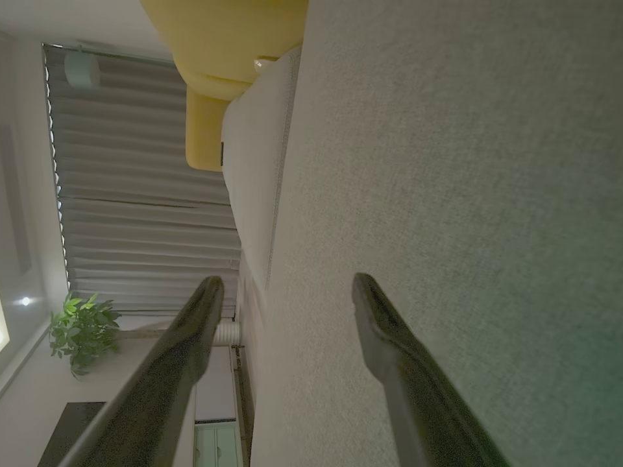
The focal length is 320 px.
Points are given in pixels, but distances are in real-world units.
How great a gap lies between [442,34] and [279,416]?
0.354 metres

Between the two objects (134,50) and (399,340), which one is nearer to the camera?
(399,340)

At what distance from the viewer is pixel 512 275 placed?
114 millimetres

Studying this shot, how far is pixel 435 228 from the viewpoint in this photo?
146 mm

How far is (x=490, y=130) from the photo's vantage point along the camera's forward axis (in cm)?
12.6

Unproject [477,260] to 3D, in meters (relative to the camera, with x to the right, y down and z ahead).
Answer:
(0.063, 0.011, 0.127)

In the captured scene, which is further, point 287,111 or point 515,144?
point 287,111

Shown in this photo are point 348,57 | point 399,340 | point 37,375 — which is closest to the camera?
point 399,340

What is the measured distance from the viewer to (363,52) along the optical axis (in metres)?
0.216

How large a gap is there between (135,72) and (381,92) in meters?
3.979

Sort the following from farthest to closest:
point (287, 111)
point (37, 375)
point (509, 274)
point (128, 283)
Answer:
point (128, 283), point (37, 375), point (287, 111), point (509, 274)

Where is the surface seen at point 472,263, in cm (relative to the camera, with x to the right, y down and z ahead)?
(6.2, 1.2, 12.8)

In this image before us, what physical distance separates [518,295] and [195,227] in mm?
4123

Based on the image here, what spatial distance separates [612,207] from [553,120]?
0.105 feet

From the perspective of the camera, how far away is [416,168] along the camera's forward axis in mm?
160

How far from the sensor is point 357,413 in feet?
0.623

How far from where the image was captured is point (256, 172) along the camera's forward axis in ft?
2.487

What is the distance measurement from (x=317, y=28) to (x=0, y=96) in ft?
13.216

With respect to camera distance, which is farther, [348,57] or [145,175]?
[145,175]

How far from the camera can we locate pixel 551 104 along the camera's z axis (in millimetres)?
106

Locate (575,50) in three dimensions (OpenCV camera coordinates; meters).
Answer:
(0.077, -0.053, 0.100)

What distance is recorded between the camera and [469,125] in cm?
13.4

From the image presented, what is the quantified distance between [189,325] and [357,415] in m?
0.152
